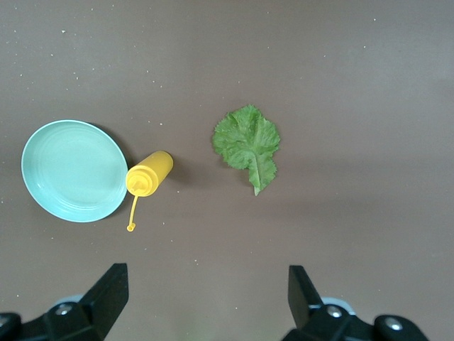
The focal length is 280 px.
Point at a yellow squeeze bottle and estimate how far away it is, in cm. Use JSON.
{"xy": [144, 177], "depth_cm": 38.4}
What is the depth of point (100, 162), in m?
0.53
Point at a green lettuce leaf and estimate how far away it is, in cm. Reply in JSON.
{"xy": [246, 138], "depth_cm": 51.7}
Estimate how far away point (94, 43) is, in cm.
47.8
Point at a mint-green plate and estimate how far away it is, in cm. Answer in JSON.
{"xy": [74, 168], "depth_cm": 52.9}
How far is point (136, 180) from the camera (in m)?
0.38
